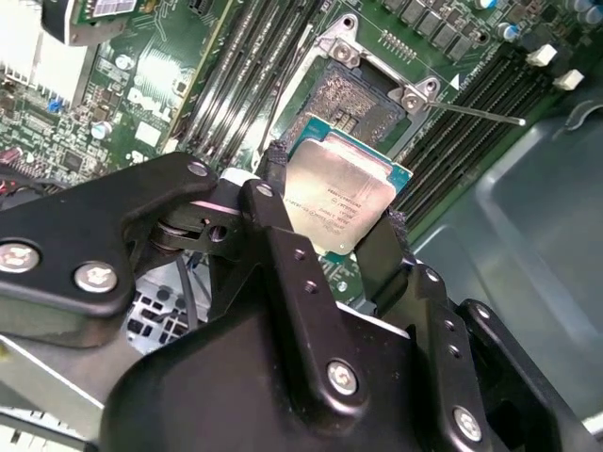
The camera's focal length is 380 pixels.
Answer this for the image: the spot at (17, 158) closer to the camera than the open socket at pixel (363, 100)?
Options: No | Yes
No
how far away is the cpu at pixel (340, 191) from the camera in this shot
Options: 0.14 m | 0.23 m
0.14 m
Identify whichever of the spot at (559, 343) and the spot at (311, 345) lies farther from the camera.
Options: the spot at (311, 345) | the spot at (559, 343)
the spot at (559, 343)
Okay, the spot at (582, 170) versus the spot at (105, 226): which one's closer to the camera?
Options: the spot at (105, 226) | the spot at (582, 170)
the spot at (105, 226)
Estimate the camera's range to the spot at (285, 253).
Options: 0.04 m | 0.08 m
0.08 m
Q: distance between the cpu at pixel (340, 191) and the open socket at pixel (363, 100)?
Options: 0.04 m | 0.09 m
0.09 m
